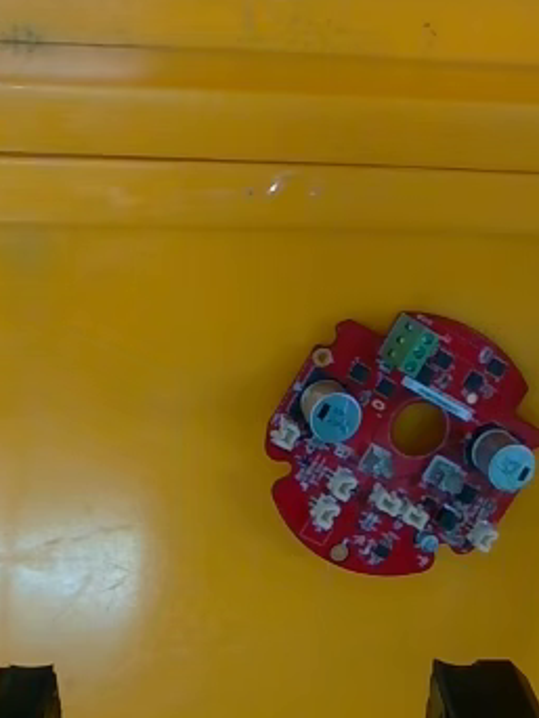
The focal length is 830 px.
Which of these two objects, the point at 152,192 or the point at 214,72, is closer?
the point at 152,192

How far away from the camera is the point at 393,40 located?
0.23m

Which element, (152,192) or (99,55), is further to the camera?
(99,55)

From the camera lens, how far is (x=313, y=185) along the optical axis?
0.18 metres

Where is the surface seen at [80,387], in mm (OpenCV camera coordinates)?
(-61, 9, 267)

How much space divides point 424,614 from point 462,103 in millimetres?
207

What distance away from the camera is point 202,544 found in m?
0.30

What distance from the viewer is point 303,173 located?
7.14 inches

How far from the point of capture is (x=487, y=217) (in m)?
0.19

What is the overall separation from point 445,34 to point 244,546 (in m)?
0.18

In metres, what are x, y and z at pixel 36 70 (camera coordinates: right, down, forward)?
(-0.063, -0.078, 0.216)

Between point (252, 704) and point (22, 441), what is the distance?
0.467 ft

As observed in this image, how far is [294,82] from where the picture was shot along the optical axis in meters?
0.20

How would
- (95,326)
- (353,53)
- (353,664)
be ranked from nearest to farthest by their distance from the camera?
(353,53) → (95,326) → (353,664)

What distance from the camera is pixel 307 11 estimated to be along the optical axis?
0.23 metres

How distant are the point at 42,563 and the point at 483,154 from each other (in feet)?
0.68

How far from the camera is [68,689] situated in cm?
31.9

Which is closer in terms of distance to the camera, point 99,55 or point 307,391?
point 99,55

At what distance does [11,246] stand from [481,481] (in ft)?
0.56

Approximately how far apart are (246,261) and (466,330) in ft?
0.25

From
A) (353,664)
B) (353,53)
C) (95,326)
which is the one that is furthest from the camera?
(353,664)

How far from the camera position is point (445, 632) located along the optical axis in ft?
1.06

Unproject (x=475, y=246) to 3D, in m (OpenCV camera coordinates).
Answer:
(0.065, -0.036, 0.261)
